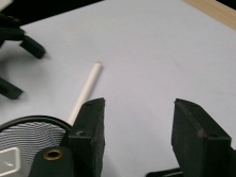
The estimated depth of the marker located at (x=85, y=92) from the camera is 0.316 meters.
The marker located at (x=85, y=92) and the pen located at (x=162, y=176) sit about 0.150 meters from each other.
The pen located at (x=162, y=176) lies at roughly 0.232 meters from the camera.
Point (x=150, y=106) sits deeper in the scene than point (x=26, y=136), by 0.126 meters.
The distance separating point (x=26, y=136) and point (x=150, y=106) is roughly 0.173 meters.
